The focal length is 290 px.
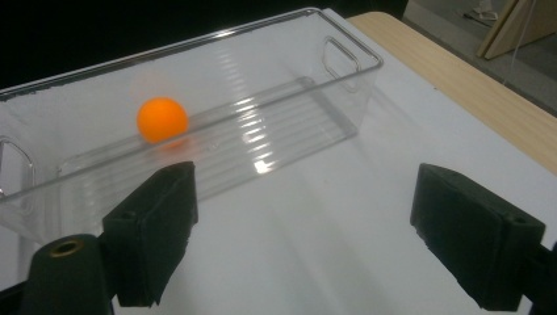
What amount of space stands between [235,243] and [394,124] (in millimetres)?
179

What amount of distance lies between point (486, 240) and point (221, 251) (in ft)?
0.537

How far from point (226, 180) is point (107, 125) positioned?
117 millimetres

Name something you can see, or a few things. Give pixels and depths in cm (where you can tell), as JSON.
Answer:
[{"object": "clear plastic bin", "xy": [342, 99]}, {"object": "orange ball", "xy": [162, 118], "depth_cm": 22.5}]

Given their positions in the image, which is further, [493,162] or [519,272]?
[493,162]

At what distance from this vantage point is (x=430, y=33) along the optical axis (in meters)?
1.639

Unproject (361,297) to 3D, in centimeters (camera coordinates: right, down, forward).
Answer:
(5.3, 8.8, 17.8)

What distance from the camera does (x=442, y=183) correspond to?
3.18 inches

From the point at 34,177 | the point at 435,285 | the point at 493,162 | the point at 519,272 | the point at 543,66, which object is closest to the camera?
the point at 519,272

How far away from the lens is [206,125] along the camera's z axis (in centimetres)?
17.2

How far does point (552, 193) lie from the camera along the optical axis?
0.221 metres

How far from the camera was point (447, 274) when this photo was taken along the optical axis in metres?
0.186

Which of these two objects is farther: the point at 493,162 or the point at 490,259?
the point at 493,162

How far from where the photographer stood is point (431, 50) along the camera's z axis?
0.372 meters

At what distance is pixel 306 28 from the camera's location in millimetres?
260

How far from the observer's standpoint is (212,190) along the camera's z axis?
225 millimetres

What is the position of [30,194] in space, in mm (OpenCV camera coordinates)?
(-127, 19, 145)

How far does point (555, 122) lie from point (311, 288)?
307 millimetres
